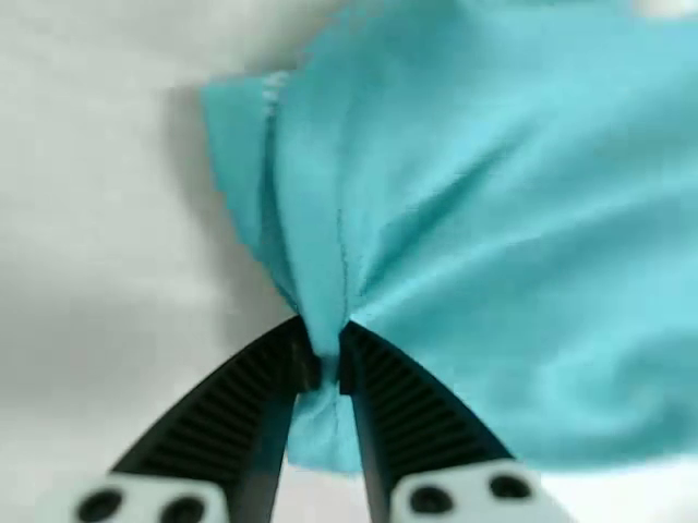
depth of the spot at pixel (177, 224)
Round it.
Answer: That's 0.11m.
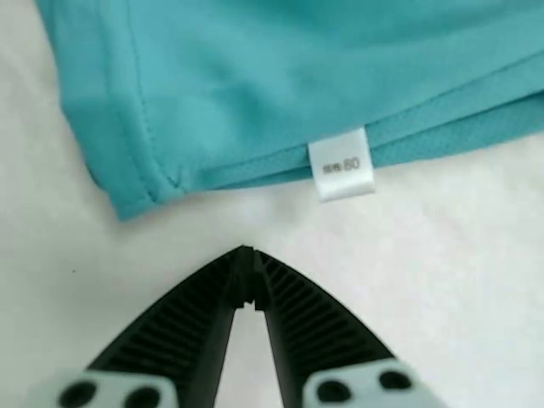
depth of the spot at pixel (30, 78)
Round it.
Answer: That's 0.11m.
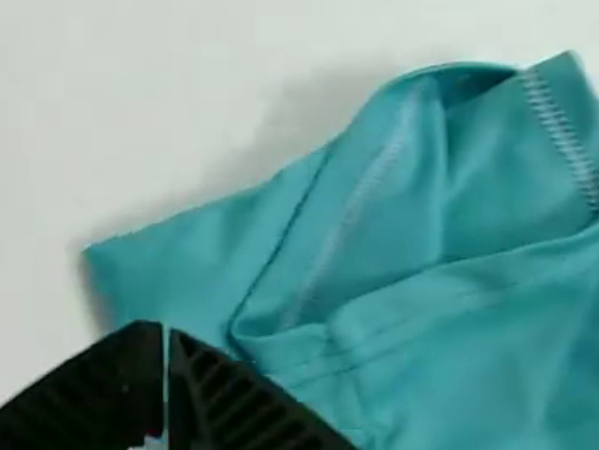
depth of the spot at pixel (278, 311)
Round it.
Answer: That's 0.26m.
